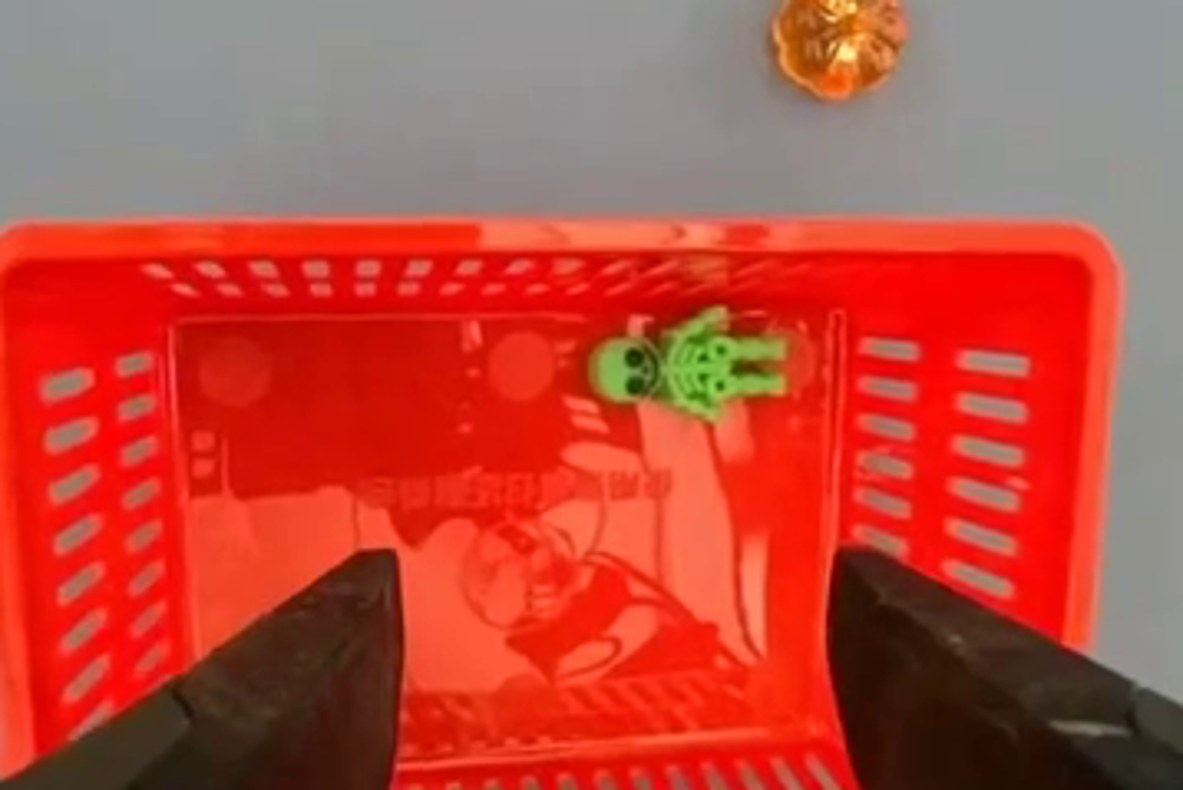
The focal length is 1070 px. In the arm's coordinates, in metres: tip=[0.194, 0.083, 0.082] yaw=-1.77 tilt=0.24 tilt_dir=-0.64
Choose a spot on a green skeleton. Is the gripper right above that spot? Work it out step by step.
Green skeleton: pixel (679, 371)
Where the gripper would land: (534, 452)
Offset right in the image ≈ 0.024 m
Offset up in the image ≈ 0.015 m
Image right, in the arm's axes = (cos(yaw), sin(yaw)) = (cos(-1.77), sin(-1.77)) = (-0.198, -0.980)
Image up, in the arm's axes = (-sin(yaw), cos(yaw)) = (0.980, -0.198)
Move = offset right × image right + offset up × image up = 0.024 × (-0.198, -0.980) + 0.015 × (0.980, -0.198) = (0.010, -0.026) m
Target = tip + move = (0.194, 0.083) + (0.010, -0.026) = (0.204, 0.057) m
Length of the move = √(0.010² + (-0.026)²) = 0.028 m
Lined up (within 0.02 m)? 0.028 ≥ 0.02, so no
